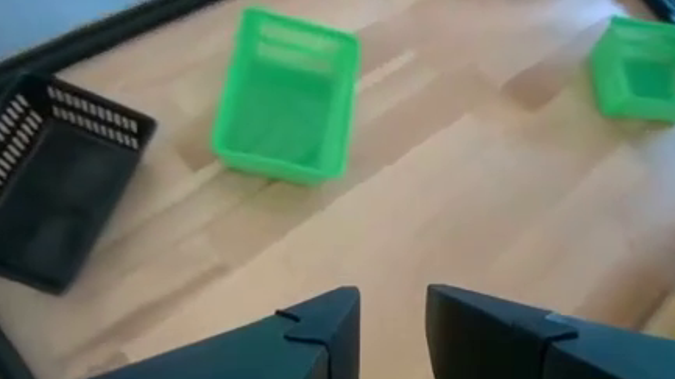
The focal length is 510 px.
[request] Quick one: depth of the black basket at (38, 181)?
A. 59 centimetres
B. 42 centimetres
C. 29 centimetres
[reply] B
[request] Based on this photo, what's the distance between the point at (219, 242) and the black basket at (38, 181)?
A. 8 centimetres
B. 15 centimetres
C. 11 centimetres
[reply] B
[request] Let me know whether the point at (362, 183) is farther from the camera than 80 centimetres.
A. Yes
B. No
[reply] B
